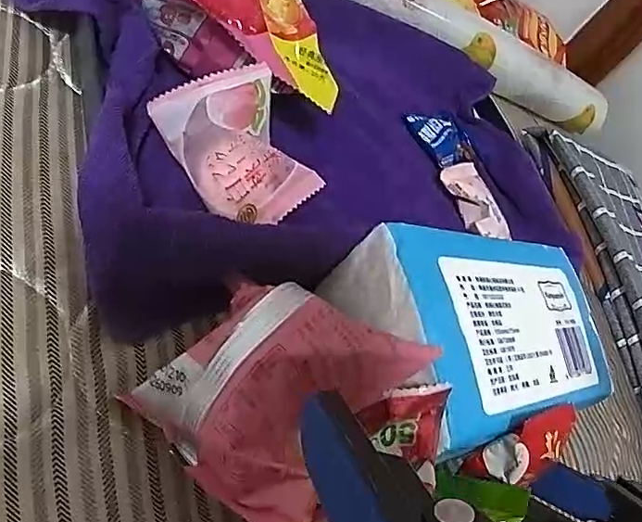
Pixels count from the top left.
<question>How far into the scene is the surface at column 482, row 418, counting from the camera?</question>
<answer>~196mm</answer>
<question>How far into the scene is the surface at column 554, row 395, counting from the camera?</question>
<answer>~233mm</answer>
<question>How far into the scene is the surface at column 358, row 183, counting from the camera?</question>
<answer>~313mm</answer>
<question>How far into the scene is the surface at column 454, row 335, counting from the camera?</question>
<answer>~205mm</answer>
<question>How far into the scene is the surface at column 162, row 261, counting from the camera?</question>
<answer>~182mm</answer>
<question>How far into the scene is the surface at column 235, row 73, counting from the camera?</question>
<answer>~229mm</answer>
